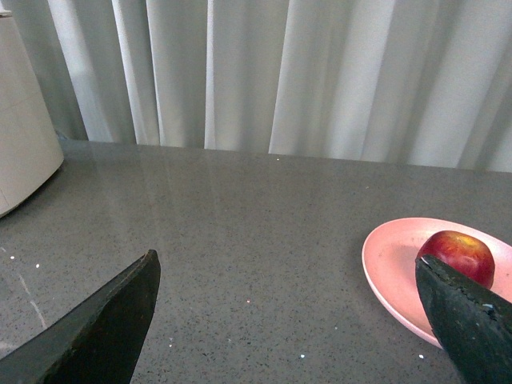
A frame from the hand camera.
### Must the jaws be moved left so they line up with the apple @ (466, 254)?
Nope.

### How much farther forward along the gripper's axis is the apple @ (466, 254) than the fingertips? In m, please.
0.198 meters.

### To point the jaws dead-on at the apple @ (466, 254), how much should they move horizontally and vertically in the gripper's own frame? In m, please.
Right 0.229 meters and down 0.165 meters.

